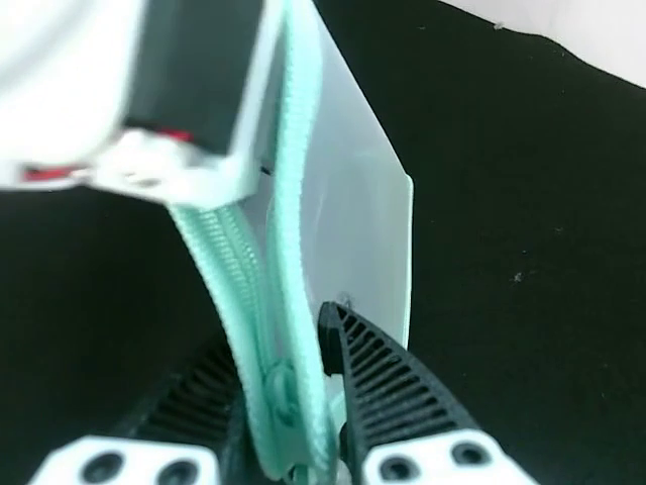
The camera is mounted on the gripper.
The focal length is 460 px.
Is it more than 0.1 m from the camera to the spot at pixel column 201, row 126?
No.

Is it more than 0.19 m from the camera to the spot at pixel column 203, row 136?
No.

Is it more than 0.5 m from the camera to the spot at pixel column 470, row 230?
No.

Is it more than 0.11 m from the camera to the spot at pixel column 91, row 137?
No.

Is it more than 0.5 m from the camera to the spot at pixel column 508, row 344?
No.

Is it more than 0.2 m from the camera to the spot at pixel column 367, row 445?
No.

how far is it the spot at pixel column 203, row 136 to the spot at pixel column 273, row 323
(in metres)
Approximately 0.05 m.

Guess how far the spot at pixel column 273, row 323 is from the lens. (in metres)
Approximately 0.11 m.

